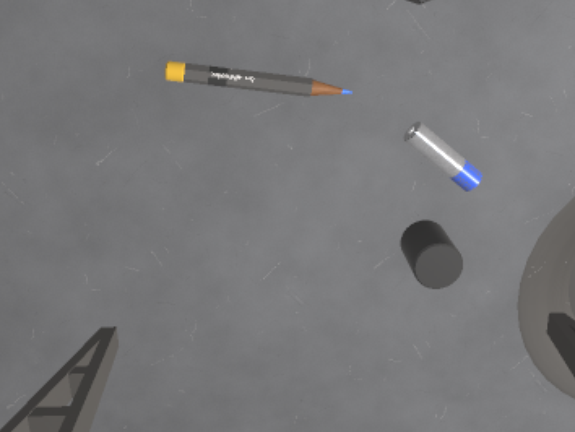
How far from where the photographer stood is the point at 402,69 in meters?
0.367

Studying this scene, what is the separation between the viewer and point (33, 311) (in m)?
0.413

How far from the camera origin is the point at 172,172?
38.4 cm

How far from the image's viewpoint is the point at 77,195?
386 mm

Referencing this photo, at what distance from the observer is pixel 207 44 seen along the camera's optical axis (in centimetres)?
35.6

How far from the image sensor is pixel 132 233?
1.302 feet

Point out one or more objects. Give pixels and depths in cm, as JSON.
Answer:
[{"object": "cylinder", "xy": [431, 254], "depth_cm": 37.4}, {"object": "pencil", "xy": [249, 80], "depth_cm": 35.5}, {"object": "battery", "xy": [442, 156], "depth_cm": 37.4}]

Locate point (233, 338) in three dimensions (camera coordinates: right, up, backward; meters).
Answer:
(-0.035, -0.077, -0.429)

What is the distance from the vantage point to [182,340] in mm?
427

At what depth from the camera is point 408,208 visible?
1.315 feet

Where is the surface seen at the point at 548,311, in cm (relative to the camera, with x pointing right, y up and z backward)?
(16.3, -5.9, -42.0)
